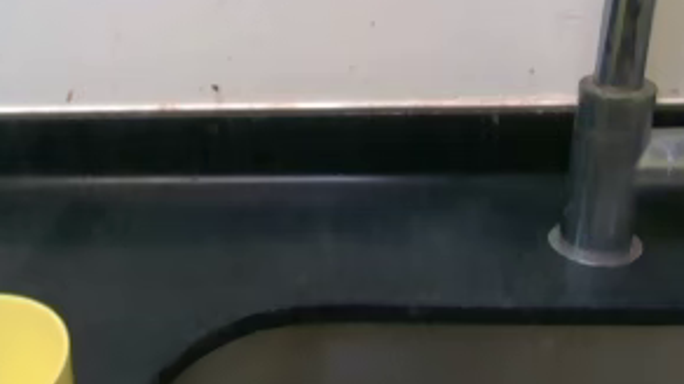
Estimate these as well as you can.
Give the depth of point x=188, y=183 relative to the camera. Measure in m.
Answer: 0.517 m
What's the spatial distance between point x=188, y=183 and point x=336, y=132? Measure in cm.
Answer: 10.6 cm
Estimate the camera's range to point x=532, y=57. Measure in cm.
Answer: 49.8 cm
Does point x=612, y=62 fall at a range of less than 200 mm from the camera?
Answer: no
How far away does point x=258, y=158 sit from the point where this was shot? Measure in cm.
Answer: 51.4 cm
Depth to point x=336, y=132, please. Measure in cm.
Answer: 50.5 cm
